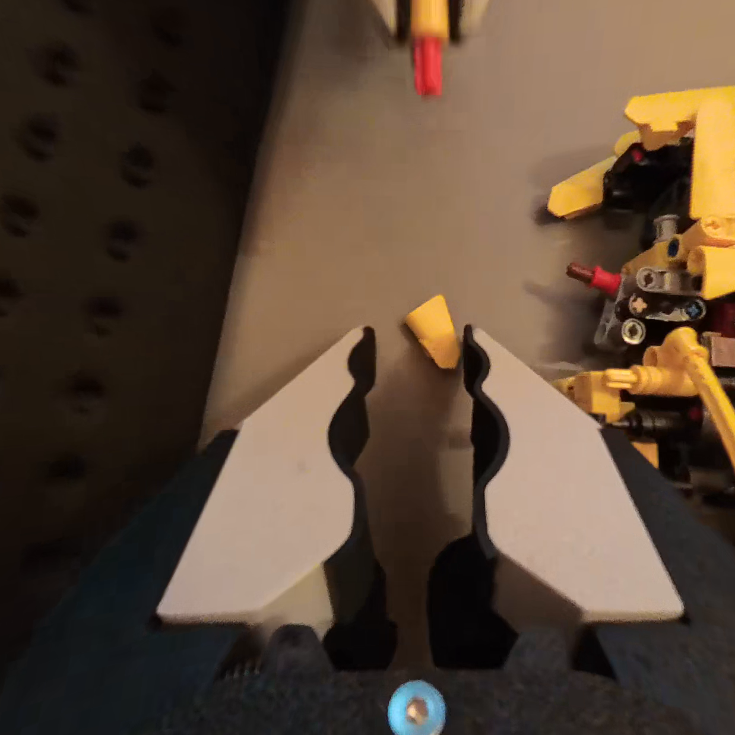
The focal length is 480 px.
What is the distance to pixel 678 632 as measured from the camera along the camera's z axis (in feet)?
0.180

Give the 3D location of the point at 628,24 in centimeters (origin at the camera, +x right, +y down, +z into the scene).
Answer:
(9.7, -12.5, 16.8)

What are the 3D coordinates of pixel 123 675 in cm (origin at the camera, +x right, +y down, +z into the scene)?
(-2.8, 3.6, 5.9)

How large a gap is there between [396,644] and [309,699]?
0.108 m

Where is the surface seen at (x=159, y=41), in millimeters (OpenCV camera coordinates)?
(-57, -92, 147)

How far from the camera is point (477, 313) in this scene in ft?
0.516

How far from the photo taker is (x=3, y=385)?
5.26 inches

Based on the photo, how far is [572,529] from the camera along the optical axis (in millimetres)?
69

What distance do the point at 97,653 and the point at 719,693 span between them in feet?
0.242

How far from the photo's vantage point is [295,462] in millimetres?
88

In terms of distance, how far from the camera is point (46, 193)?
5.49 inches

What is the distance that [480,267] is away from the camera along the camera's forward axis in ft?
0.523

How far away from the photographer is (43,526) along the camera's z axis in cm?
13.1

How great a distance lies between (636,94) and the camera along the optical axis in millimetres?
165

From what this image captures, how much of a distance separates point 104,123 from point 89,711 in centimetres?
14.1

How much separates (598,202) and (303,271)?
0.328 ft
